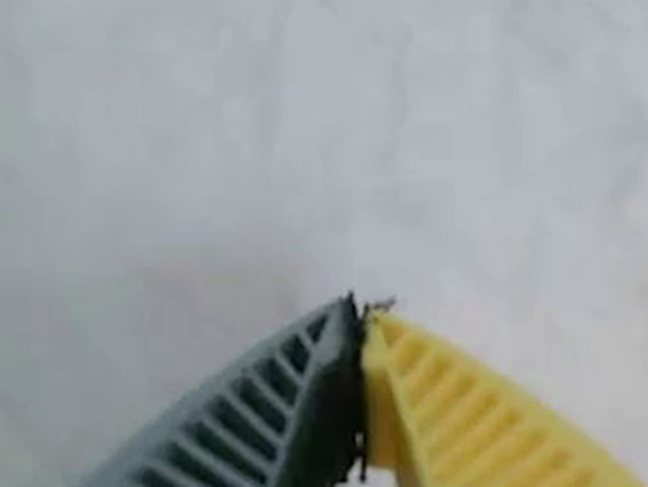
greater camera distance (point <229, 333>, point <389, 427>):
point <229, 333>
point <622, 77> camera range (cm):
14
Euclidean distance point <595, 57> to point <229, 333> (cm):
7
